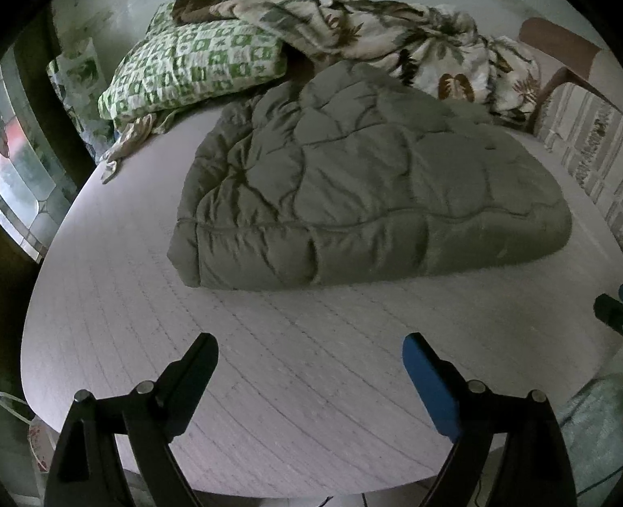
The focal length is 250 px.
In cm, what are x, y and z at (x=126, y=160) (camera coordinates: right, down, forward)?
(-45.3, -23.6, 46.0)

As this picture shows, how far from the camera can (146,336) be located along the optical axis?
221 mm

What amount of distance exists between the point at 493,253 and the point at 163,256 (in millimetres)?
388

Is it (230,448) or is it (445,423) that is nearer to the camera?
(445,423)

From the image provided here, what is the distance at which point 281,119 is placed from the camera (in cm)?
27.3

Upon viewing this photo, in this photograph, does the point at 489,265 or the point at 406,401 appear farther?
the point at 489,265

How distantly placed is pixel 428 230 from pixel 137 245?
1.198ft

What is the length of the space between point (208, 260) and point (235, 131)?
0.205 metres

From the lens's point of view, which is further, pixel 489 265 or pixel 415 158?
pixel 489 265

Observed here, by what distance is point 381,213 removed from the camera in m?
0.192

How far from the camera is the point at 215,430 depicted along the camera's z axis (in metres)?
0.171

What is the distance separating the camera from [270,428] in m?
0.174

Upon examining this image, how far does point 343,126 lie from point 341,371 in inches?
9.21

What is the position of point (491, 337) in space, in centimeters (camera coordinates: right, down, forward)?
(19.5, 8.7, 20.7)

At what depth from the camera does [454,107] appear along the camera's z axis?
329 millimetres

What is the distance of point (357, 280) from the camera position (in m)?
0.224

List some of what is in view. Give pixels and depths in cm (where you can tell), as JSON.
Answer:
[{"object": "window", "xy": [9, 159]}, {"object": "pale bed sheet", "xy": [269, 354], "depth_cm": 21.3}, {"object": "thick olive-green quilted garment", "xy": [350, 191], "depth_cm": 19.6}, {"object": "green-and-white checked pillow", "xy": [192, 65], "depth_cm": 40.0}]

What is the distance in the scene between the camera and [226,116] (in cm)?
33.1
